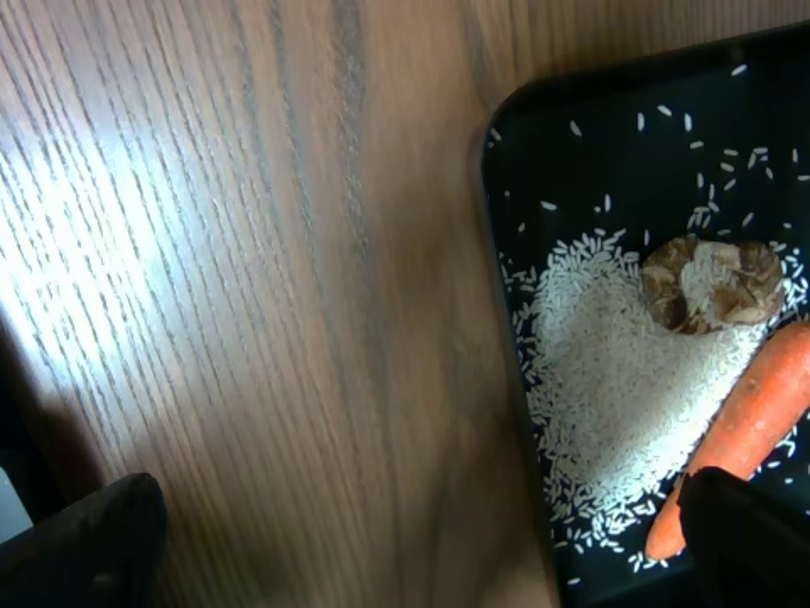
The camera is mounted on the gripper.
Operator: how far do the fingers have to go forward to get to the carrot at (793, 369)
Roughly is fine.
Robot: 5 inches.
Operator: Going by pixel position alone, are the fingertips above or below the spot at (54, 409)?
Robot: Below.
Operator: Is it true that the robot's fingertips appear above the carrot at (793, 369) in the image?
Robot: No.
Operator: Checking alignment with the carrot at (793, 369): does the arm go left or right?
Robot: Right.
